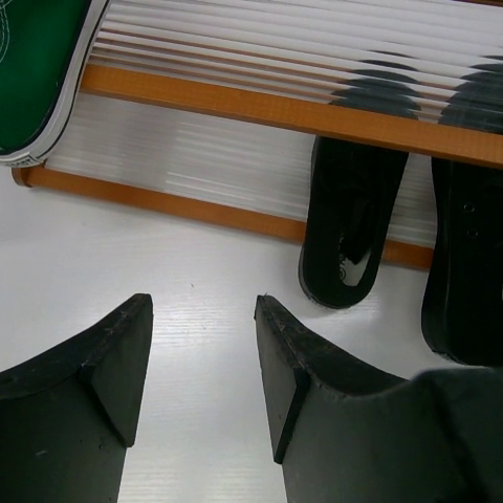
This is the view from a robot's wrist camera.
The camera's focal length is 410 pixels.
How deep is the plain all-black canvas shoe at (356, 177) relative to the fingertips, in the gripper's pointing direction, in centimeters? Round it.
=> 18 centimetres
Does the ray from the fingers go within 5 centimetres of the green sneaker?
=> No
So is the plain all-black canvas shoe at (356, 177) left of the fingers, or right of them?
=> Right
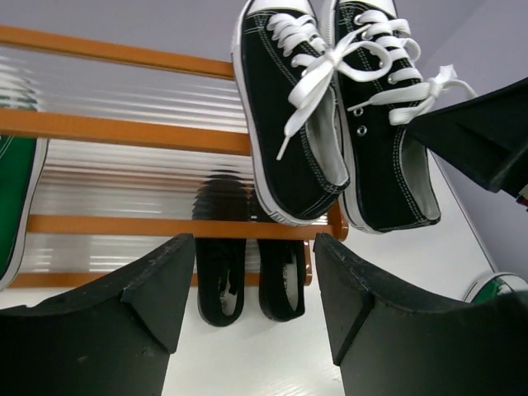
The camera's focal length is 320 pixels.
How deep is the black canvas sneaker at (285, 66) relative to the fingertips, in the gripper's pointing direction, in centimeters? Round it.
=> 17 centimetres
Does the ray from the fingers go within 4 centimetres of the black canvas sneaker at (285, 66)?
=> Yes
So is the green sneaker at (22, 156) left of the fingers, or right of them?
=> Left
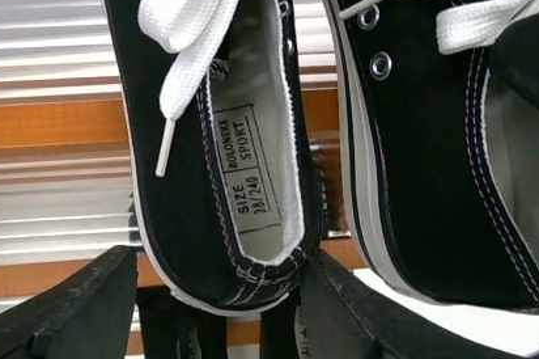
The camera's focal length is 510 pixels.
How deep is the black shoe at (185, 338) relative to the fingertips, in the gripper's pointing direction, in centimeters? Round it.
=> 8 centimetres
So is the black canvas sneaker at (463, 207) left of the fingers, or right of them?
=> Right
